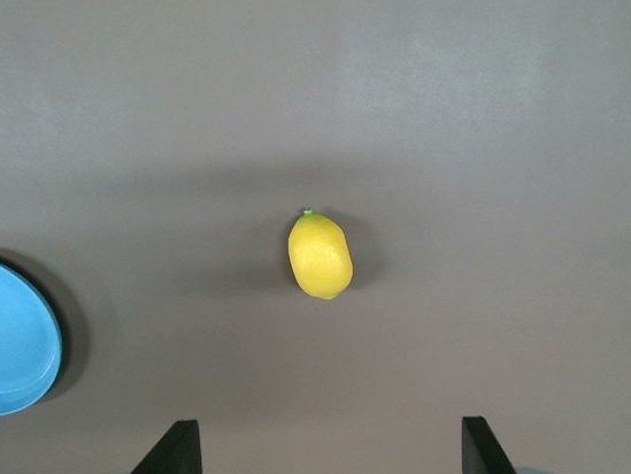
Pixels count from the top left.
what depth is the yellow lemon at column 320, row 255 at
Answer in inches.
I'd say 16.8 inches.

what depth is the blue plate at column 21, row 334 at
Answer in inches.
I'd say 19.7 inches.

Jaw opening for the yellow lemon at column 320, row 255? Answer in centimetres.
Looks like 6.1 centimetres.

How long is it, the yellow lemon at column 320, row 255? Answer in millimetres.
It's about 93 millimetres long.

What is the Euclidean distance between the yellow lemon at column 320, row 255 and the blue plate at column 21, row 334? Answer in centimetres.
approx 36.5 centimetres

